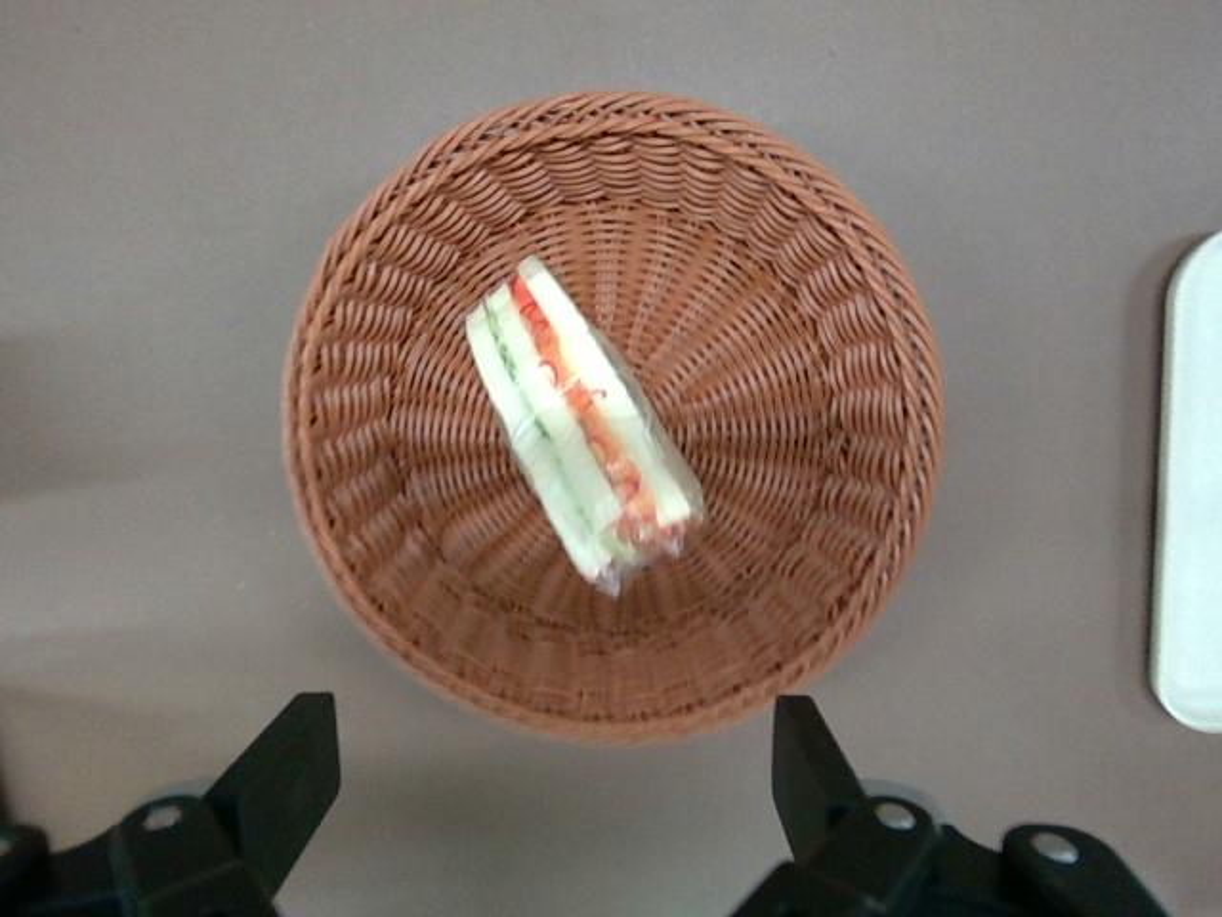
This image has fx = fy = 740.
Would you say the basket is wider than 17 centimetres?
Answer: yes
closer to camera: the basket or the sandwich? Use a full sentence.
Answer: Between the basket and the sandwich, the one closer to the camera is the sandwich.
